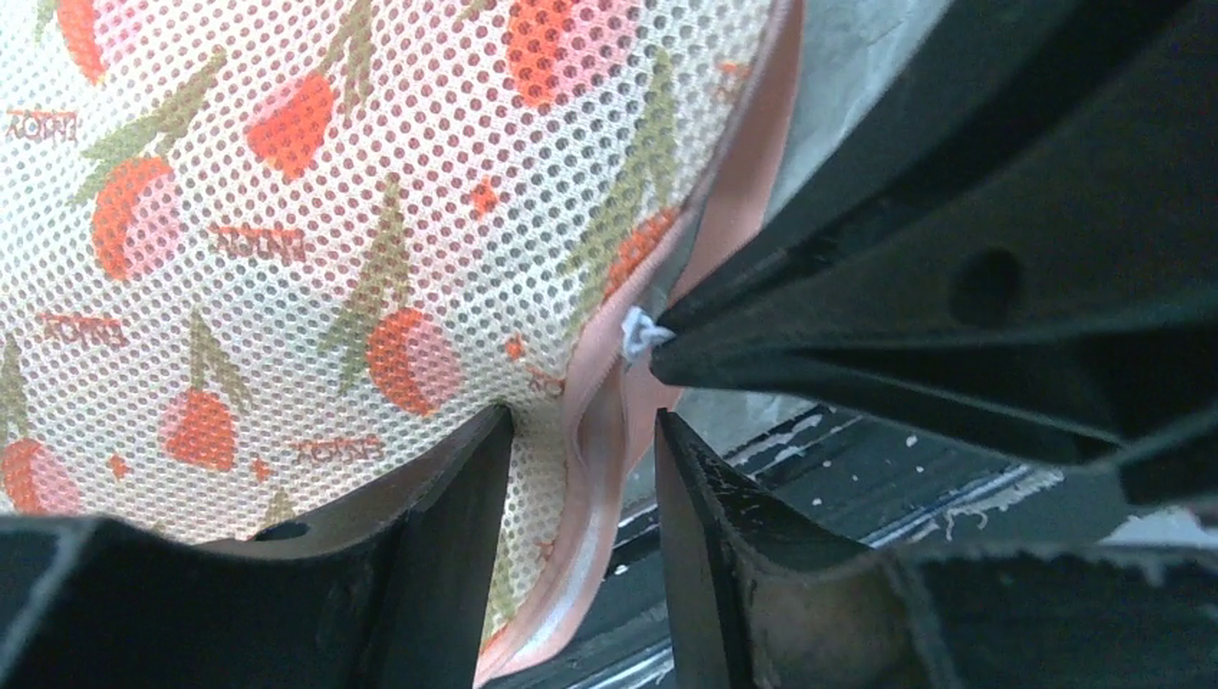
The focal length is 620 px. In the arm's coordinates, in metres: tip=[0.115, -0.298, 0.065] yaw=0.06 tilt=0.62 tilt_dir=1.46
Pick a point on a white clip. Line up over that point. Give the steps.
White clip: pixel (645, 333)
Where the gripper would land: (582, 420)
Gap right in the picture ≈ 0.012 m
Gap up in the picture ≈ 0.026 m
Picture right, in the arm's axes = (cos(yaw), sin(yaw)) = (cos(0.06), sin(0.06)) = (0.998, 0.060)
Picture up, in the arm's axes = (-sin(yaw), cos(yaw)) = (-0.060, 0.998)
Move = gap right × picture right + gap up × picture up = 0.012 × (0.998, 0.060) + 0.026 × (-0.060, 0.998) = (0.010, 0.027) m
Goal = tip + move = (0.115, -0.298) + (0.010, 0.027) = (0.125, -0.271) m
Distance to move = √(0.010² + 0.027²) = 0.029 m
Lined up already (within 0.02 m)? 0.029 ≥ 0.02, so no
